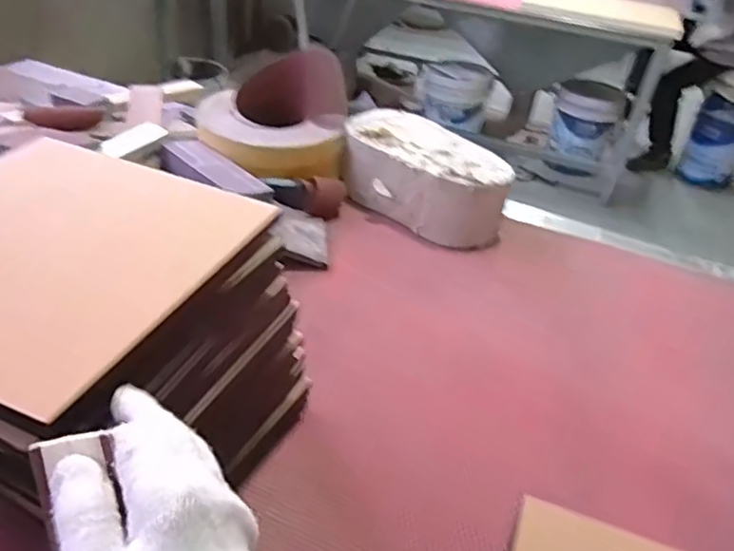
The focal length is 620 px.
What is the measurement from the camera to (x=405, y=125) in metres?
1.027

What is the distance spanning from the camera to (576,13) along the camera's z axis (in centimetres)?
229.3

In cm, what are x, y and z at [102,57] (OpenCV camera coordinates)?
(-92.9, -76.6, 216.8)

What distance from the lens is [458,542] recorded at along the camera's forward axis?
73.0 centimetres

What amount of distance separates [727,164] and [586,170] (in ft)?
1.732

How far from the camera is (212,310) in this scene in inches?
17.49

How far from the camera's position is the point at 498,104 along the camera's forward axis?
266.8cm

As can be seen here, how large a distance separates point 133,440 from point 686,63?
8.549 feet

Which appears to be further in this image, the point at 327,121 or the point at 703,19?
the point at 703,19

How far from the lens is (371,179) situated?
0.973 meters

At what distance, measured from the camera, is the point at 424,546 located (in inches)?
28.83

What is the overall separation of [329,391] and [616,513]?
35.8 centimetres

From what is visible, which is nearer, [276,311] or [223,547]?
[223,547]

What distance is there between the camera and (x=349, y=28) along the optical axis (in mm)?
2398

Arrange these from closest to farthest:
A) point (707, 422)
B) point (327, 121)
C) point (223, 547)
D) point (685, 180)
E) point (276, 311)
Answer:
point (223, 547) → point (276, 311) → point (707, 422) → point (327, 121) → point (685, 180)

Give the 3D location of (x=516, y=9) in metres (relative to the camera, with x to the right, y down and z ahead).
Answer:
(0.570, -1.014, 2.350)

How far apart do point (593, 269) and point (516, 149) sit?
1712 millimetres

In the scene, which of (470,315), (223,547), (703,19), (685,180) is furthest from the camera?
(685,180)

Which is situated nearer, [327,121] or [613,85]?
[327,121]

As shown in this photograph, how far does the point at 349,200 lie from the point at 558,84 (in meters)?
1.825

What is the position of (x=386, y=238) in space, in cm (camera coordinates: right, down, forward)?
(3.0, -5.7, 96.3)

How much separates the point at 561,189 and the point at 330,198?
68.16 inches

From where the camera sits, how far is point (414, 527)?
741 mm
